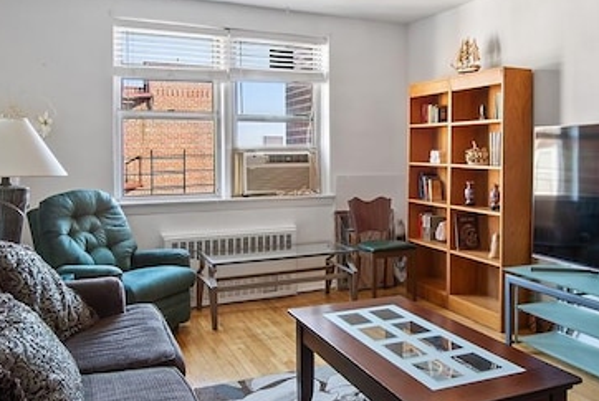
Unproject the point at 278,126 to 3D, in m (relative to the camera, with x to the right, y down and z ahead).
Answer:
(-0.17, -0.67, 5.35)

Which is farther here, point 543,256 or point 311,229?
point 311,229

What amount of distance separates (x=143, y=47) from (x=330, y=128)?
5.65 ft

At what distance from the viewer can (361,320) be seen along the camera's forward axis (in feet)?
9.04

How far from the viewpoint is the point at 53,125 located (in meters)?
4.63

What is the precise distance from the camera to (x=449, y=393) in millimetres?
1935

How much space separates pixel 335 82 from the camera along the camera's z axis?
538 centimetres

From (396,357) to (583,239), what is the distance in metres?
1.63

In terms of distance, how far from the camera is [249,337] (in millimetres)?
4081

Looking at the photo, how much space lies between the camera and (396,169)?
568 centimetres

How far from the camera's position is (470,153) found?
170 inches

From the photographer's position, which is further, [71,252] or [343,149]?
[343,149]

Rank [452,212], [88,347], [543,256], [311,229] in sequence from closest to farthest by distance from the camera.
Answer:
[88,347], [543,256], [452,212], [311,229]

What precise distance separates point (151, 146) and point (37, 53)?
1.06 meters

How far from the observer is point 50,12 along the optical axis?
455cm

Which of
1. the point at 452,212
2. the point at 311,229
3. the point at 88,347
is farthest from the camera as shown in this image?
the point at 311,229

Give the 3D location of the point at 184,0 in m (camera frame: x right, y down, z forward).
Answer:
(-0.93, -1.63, 4.85)

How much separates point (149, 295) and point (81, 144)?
59.3 inches

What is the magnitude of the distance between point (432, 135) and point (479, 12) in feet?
3.76

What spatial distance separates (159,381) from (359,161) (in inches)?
144

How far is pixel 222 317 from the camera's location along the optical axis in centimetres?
459

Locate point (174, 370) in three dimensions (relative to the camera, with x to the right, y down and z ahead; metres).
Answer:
(-0.45, 0.62, 2.33)

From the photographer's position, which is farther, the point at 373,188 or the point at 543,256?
the point at 373,188
